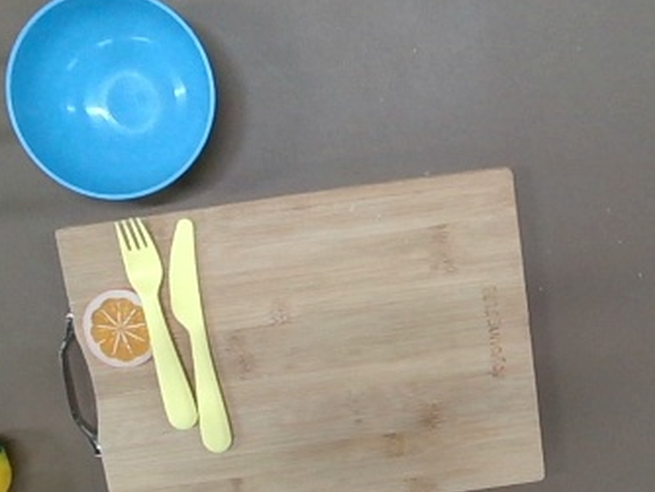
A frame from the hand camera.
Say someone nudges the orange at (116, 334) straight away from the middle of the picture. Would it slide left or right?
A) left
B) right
A)
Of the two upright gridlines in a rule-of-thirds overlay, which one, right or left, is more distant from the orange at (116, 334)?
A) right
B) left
A)
